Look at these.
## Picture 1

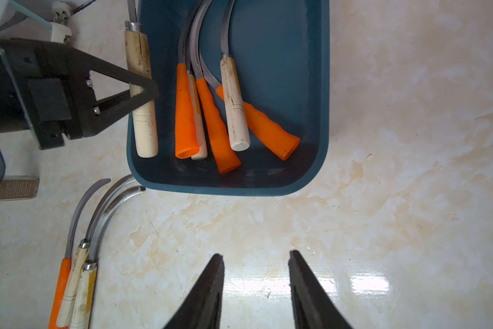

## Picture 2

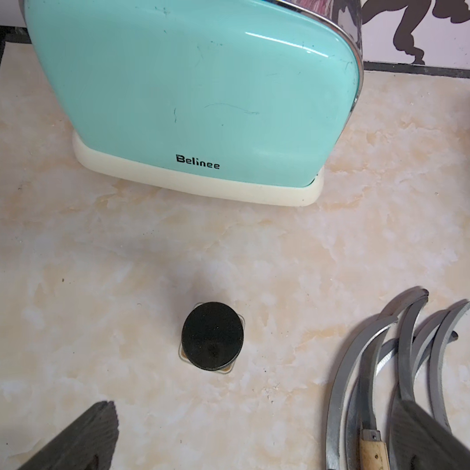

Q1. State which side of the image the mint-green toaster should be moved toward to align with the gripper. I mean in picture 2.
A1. right

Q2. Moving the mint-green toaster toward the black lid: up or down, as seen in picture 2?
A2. down

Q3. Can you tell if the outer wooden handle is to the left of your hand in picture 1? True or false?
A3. true

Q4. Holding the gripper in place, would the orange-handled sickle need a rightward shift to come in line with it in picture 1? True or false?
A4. false

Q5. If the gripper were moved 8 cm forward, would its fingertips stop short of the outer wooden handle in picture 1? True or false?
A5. true

